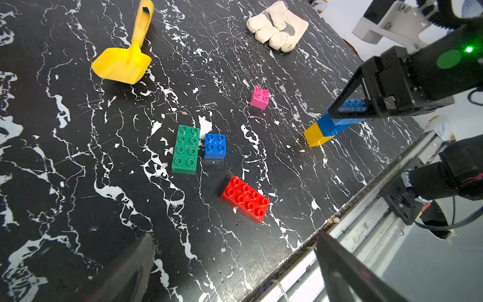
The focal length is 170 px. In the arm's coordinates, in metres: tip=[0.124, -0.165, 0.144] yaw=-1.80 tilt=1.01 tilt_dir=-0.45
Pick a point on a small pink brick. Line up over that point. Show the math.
Small pink brick: pixel (260, 95)
Where the gripper would land: (199, 245)
Error right in the picture ≈ 0.087 m
Error up in the picture ≈ 0.237 m
Picture right, in the arm's axes = (cos(yaw), sin(yaw)) = (cos(-1.80), sin(-1.80)) = (-0.227, -0.974)
Picture up, in the arm's axes = (-sin(yaw), cos(yaw)) = (0.974, -0.227)
Move = error right * picture right + error up * picture up = 0.087 * (-0.227, -0.974) + 0.237 * (0.974, -0.227) = (0.211, -0.139) m
New position = tip + move = (0.124, -0.165) + (0.211, -0.139) = (0.335, -0.304) m
Distance to move = sqrt(0.211^2 + (-0.139)^2) = 0.253 m
Already lined up (within 0.02 m)? 0.253 >= 0.02, so no
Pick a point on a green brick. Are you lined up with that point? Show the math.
Green brick: pixel (185, 157)
Where the gripper would land: (199, 245)
Error right in the picture ≈ -0.033 m
Error up in the picture ≈ 0.098 m
Picture right, in the arm's axes = (cos(yaw), sin(yaw)) = (cos(-1.80), sin(-1.80)) = (-0.227, -0.974)
Picture up, in the arm's axes = (-sin(yaw), cos(yaw)) = (0.974, -0.227)
Move = error right * picture right + error up * picture up = -0.033 * (-0.227, -0.974) + 0.098 * (0.974, -0.227) = (0.103, 0.010) m
New position = tip + move = (0.124, -0.165) + (0.103, 0.010) = (0.227, -0.155) m
Distance to move = sqrt(0.103^2 + 0.010^2) = 0.103 m
Lined up (within 0.02 m)? 0.103 >= 0.02, so no
